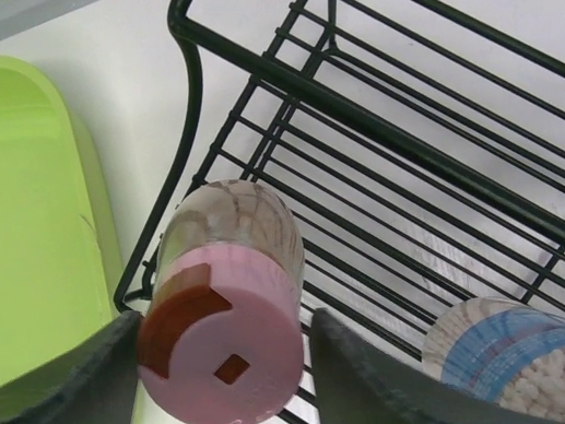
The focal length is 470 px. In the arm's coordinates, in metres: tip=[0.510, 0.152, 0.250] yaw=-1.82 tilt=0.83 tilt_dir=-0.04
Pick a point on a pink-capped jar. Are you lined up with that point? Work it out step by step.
Pink-capped jar: at (224, 356)
Spot straight below the gripper: (226, 318)
Gap right in the image ≈ 0.006 m
Gap up in the image ≈ -0.006 m
Image right, in the arm's axes = (cos(yaw), sin(yaw)) = (cos(-1.82), sin(-1.82)) = (-0.247, -0.969)
Image up, in the arm's axes = (-sin(yaw), cos(yaw)) = (0.969, -0.247)
Move = gap right · image right + gap up · image up = 0.006 · (-0.247, -0.969) + (-0.006) · (0.969, -0.247) = (-0.007, -0.004) m
New position = tip + move = (0.510, 0.152) + (-0.007, -0.004) = (0.503, 0.148) m
Distance to move = √((-0.007)² + (-0.004)²) = 0.008 m
Lined up (within 0.02 m)? 0.008 < 0.02, so yes
